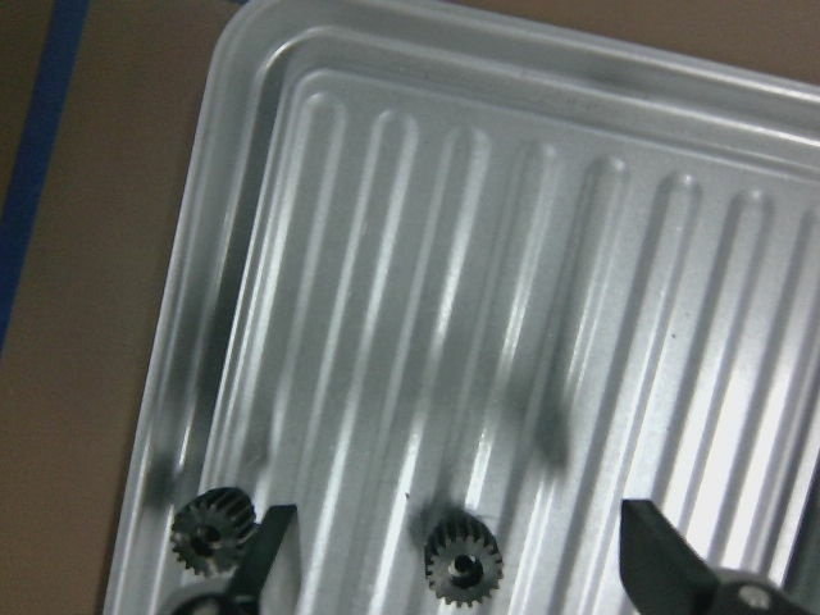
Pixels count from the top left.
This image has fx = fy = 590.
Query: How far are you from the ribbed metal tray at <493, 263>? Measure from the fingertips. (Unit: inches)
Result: 2.8 in
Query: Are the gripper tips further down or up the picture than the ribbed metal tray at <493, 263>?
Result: down
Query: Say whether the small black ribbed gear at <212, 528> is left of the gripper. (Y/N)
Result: Y
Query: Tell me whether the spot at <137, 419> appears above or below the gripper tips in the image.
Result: above
